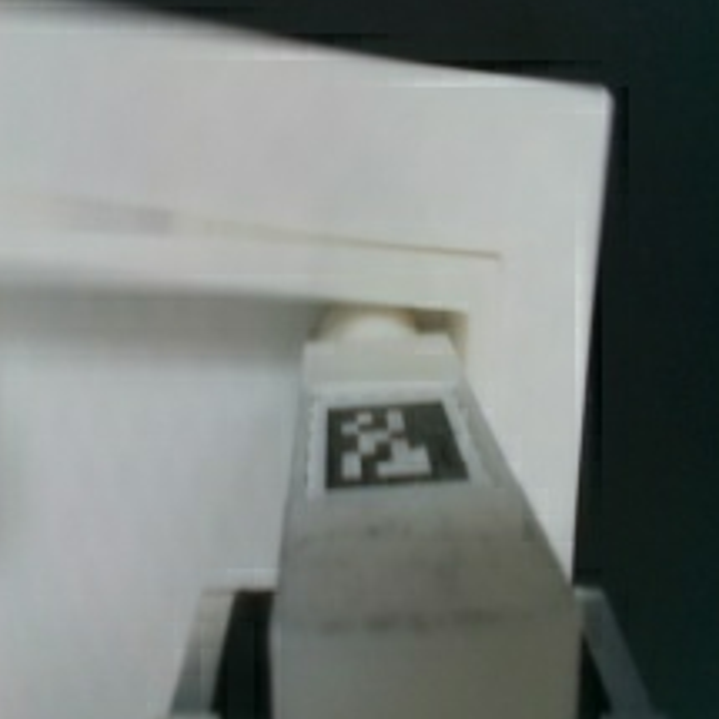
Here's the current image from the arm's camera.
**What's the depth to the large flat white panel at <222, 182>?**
108 mm

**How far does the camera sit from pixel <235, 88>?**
105 mm

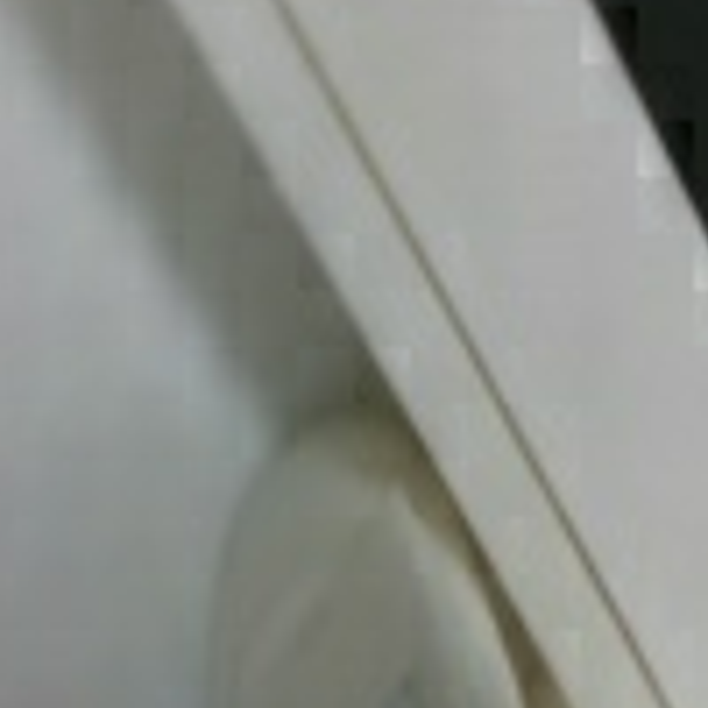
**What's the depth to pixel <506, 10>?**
106 mm

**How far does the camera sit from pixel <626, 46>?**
137 mm

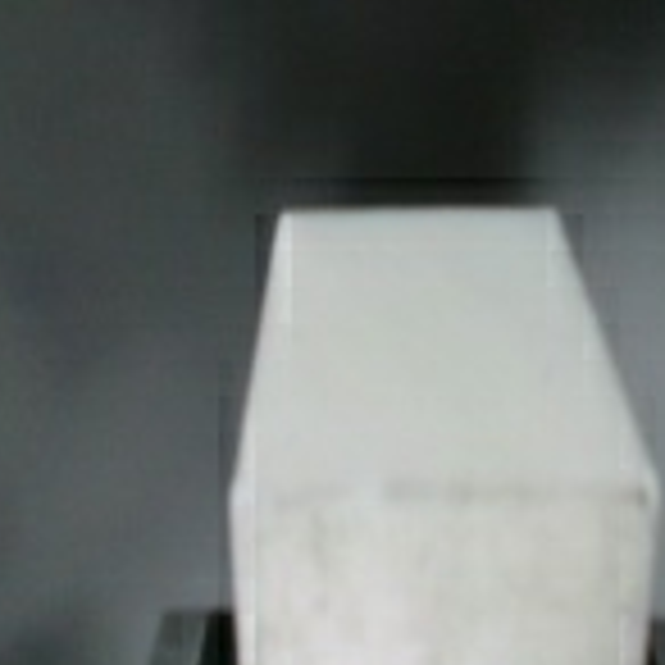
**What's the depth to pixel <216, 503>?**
114 mm

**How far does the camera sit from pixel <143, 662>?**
123 mm

